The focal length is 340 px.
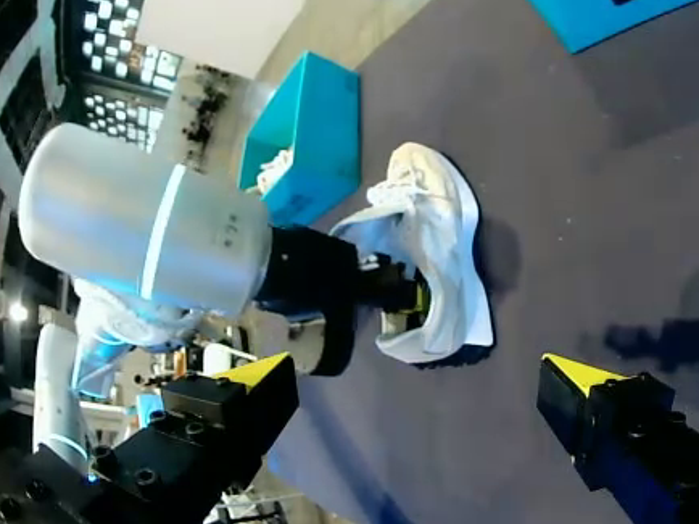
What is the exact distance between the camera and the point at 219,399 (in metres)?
0.07

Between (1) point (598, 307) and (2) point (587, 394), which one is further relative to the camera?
(1) point (598, 307)

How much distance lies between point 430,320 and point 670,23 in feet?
1.40

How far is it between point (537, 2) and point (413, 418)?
1.729 ft

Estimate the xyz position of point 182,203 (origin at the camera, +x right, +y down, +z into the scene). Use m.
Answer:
(-0.106, -0.033, 0.192)

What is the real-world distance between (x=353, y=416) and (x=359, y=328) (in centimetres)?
16.1

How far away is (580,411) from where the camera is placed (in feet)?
0.24

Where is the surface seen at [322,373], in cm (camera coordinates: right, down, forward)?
(-2.4, 8.8, 26.1)

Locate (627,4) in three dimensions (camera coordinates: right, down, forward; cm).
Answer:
(26.8, -26.6, 17.8)

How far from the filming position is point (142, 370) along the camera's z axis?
5345 mm

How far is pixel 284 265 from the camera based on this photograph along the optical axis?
251 mm

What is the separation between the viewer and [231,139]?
6.16 meters

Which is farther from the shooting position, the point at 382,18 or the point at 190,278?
the point at 382,18

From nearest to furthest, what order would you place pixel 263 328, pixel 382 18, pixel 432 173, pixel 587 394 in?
pixel 587 394 → pixel 432 173 → pixel 263 328 → pixel 382 18

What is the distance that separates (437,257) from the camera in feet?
1.10

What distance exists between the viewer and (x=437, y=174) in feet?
1.26

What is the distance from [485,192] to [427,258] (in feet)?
0.41

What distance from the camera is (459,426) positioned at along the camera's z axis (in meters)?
0.37

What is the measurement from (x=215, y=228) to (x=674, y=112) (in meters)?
0.40

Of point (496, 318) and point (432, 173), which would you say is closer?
point (496, 318)

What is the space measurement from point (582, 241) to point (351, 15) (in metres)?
3.52

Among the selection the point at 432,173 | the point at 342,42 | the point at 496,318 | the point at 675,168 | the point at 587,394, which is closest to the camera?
the point at 587,394

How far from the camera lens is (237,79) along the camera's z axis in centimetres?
671.2
